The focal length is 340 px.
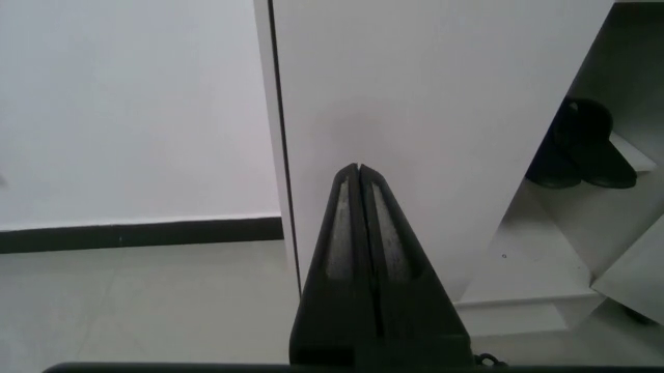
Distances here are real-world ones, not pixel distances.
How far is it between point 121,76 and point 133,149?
0.430 ft

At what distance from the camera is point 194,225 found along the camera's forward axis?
0.688m

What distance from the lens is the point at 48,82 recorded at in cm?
49.1

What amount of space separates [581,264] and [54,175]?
0.907 meters

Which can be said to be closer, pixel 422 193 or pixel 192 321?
pixel 422 193

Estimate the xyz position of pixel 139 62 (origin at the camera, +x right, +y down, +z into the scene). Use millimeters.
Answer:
(-272, -183, 481)

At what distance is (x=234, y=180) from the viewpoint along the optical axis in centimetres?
63.3

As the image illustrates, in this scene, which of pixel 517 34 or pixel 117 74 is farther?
pixel 117 74

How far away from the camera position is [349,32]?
219mm

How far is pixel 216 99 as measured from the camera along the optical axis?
526 mm

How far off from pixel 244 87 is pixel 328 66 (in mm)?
319

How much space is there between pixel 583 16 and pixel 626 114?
329mm

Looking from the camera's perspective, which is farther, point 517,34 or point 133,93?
point 133,93

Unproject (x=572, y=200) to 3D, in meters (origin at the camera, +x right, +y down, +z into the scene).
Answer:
(0.404, 0.016, 0.565)

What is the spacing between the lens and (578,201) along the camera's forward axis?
55.1 centimetres

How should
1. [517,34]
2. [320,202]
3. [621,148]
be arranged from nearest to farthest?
[517,34] < [320,202] < [621,148]

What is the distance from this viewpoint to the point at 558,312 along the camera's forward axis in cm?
60.6

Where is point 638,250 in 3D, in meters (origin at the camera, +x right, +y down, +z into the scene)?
(0.400, 0.077, 0.438)

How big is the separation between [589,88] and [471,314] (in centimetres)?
41.8

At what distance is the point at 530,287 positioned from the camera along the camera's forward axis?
52.0 cm

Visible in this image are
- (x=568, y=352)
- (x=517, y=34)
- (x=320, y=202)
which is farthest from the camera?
(x=568, y=352)

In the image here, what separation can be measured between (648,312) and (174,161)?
2.491 feet

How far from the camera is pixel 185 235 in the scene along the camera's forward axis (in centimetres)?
70.3
